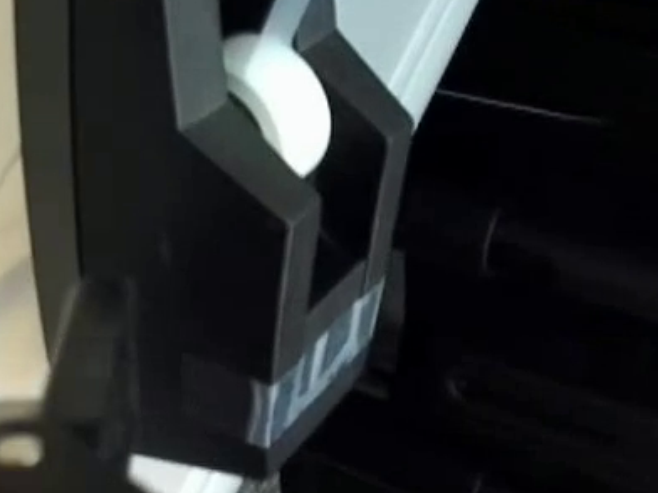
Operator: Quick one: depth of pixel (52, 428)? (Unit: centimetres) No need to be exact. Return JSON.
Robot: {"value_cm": 12}
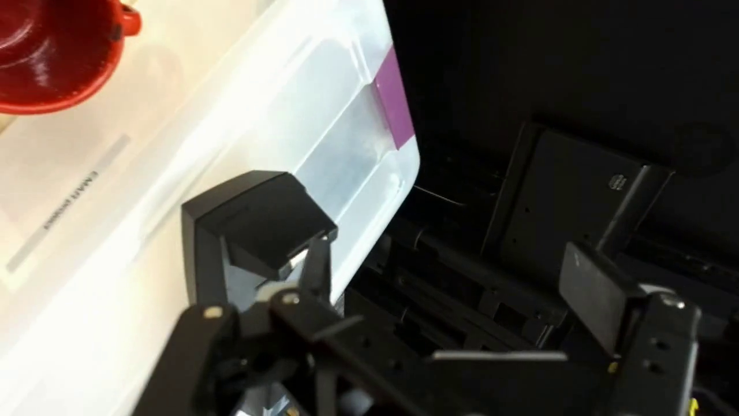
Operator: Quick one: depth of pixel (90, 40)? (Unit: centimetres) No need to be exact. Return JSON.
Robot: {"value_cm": 24}
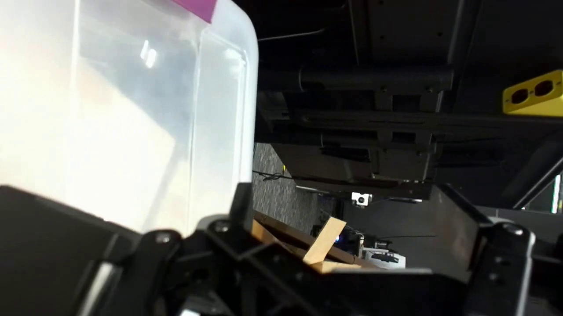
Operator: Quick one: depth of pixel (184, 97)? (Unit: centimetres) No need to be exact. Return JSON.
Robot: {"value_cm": 23}
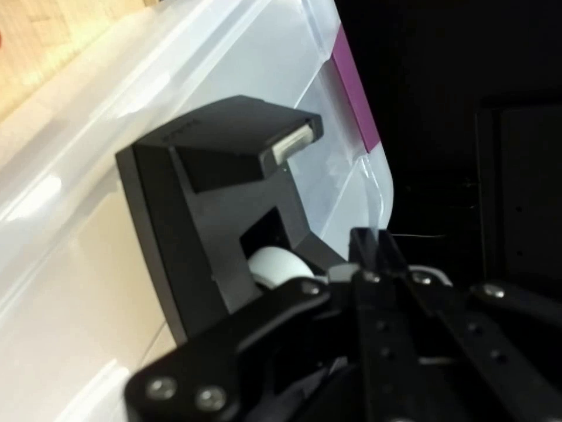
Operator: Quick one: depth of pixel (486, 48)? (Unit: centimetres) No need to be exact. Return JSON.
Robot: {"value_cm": 53}
